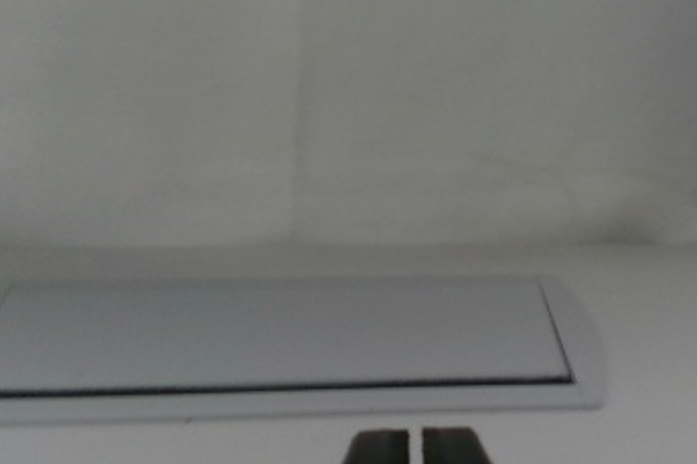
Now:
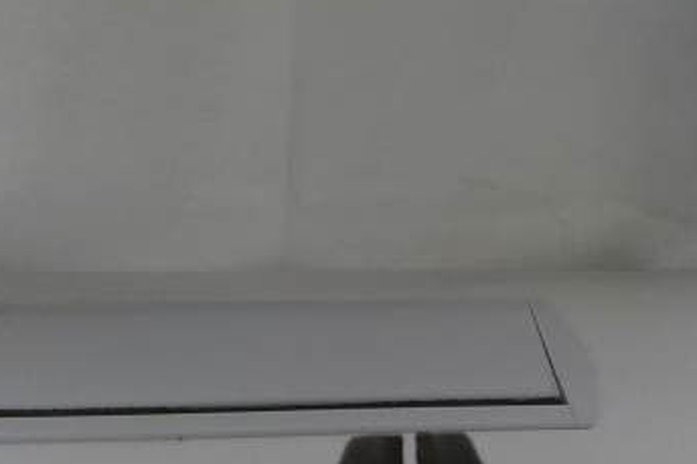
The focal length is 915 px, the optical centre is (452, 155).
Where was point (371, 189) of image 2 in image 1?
[379, 164]
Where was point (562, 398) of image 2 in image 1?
[570, 377]
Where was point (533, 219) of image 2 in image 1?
[542, 193]
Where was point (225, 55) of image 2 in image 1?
[229, 30]
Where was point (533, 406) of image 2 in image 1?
[542, 386]
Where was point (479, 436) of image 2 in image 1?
[486, 421]
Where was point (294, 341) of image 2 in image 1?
[302, 319]
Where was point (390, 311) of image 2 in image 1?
[398, 287]
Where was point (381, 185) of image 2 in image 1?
[389, 160]
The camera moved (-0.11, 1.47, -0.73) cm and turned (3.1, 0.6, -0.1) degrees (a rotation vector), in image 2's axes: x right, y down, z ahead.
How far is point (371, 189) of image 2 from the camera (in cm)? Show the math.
In image 1: (379, 164)
Lens distortion: small
With the camera's turn undone = (379, 164) rotated by (-3.1, -0.6, 0.1) degrees = (369, 213)
Disparity in y = 213 − 189 = 24 px
Pixels from centre = 213 − 155 = 58 px
Depth = (focal length × move down − pixels from centre × move ahead) ÷ disparity = (915 × 1.47 − 58 × (-0.73)) ÷ 24 = (1345.05 − (-42.34)) ÷ 24 = 1387.39 ÷ 24 = 57.8 cm
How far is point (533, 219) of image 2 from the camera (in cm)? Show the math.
In image 1: (542, 193)
Lens distortion: small
With the camera's turn undone = (542, 193) rotated by (-3.1, -0.6, 0.1) degrees = (533, 243)
Disparity in y = 243 − 219 = 24 px
Pixels from centre = 243 − 155 = 88 px
Depth = (focal length × move down − pixels from centre × move ahead) ÷ disparity = (915 × 1.47 − 88 × (-0.73)) ÷ 24 = (1345.05 − (-64.24)) ÷ 24 = 1409.29 ÷ 24 = 58.7 cm
